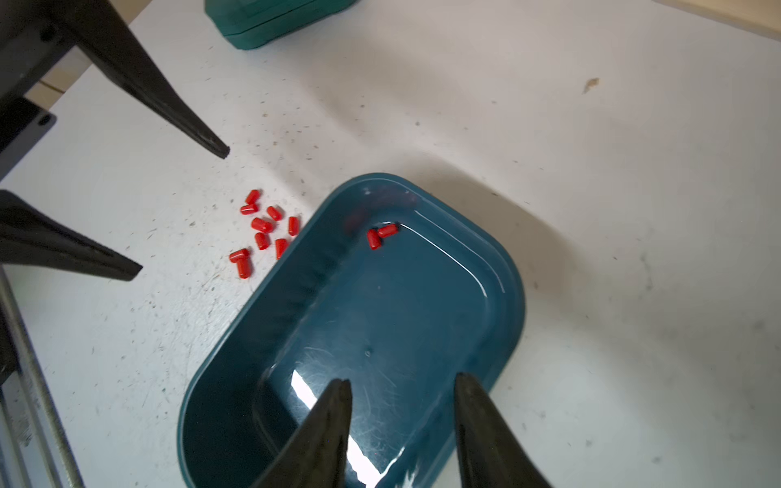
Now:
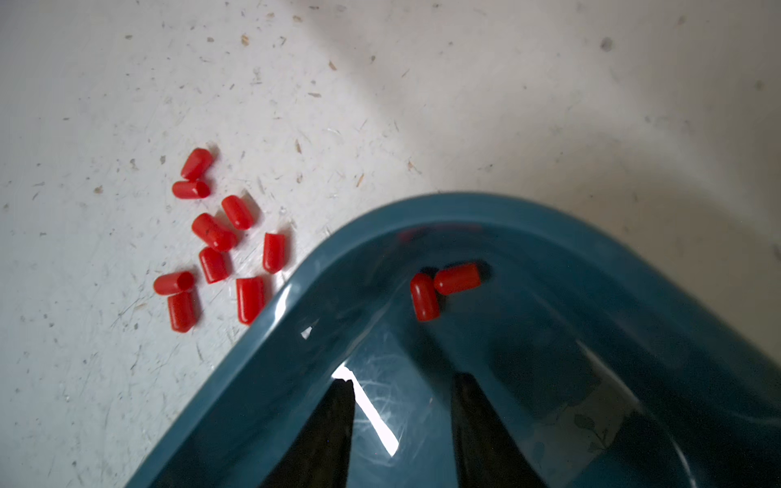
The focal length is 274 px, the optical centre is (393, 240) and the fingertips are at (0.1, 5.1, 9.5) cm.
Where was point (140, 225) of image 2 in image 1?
[217, 235]
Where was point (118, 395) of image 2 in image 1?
[199, 332]
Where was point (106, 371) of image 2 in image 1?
[191, 321]
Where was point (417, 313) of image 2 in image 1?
[370, 246]
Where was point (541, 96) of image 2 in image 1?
[401, 143]
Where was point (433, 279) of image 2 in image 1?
[376, 231]
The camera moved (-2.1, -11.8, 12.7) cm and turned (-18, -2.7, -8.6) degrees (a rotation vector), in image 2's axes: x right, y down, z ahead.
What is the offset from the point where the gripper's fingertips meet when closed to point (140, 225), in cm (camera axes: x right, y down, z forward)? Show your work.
In image 1: (217, 235)
Lens distortion: small
With the camera's turn undone = (217, 235) rotated by (18, 2.7, 8.6) degrees = (232, 120)
Disparity in y = 120 − 225 = -105 px
Pixels from centre = 120 − 240 = -120 px
Depth = (focal length × move down − pixels from centre × move ahead) / disparity = (274 × (-11.8) − (-120) × 12.7) / (-105) = (-3233.2 − (-1524)) / (-105) = -1709.2 / (-105) = 16.3 cm
Right of the camera = (x − centre x) × depth / focal length = (140 − 393) × 16.3 / 274 = -15.1 cm
Down from the camera = (y − centre y) × depth / focal length = (225 − 240) × 16.3 / 274 = -0.9 cm
From the fingertips = (right, down, depth) − fingertips = (-15.1, -0.9, 16.3) − (0.1, 5.1, 9.5) = (-15.2, -6.0, 6.8) cm
Between the fingers? no
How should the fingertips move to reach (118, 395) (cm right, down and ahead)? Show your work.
In image 1: (199, 332)
Lens distortion: small
With the camera's turn undone = (199, 332) rotated by (18, 2.7, 8.6) degrees = (220, 215)
Disparity in y = 215 − 395 = -180 px
Pixels from centre = 215 − 240 = -25 px
Depth = (focal length × move down − pixels from centre × move ahead) / disparity = (274 × (-11.8) − (-25) × 12.7) / (-180) = (-3233.2 − (-317.5)) / (-180) = -2915.7 / (-180) = 16.2 cm
Right of the camera ≈ -16.3 cm
Down from the camera ≈ 8.6 cm
From the fingertips = (right, down, depth) − fingertips = (-16.3, 8.6, 16.2) − (0.1, 5.1, 9.5) = (-16.4, 3.5, 6.7) cm
Between the fingers? no
